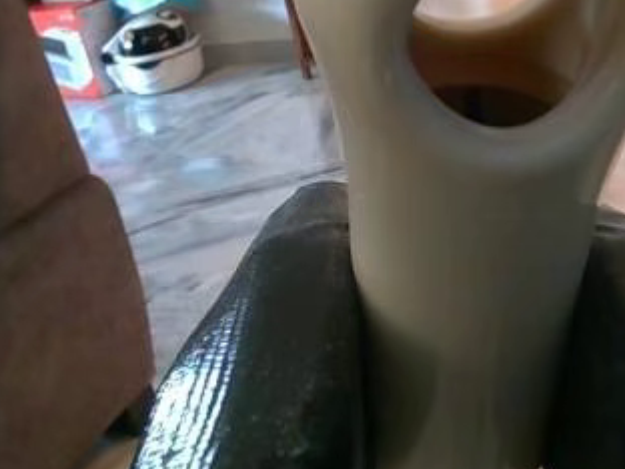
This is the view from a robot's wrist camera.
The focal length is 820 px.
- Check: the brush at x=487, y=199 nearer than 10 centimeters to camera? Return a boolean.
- true
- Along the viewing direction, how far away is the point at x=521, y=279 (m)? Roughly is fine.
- Around 0.07 meters.
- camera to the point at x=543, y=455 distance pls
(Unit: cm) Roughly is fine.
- Close to 9 centimeters.
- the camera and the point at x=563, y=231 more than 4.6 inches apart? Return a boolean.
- false
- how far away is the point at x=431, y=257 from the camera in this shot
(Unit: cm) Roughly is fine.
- 7 centimeters or so.
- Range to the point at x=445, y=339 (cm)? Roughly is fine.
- Depth: 7 centimeters.
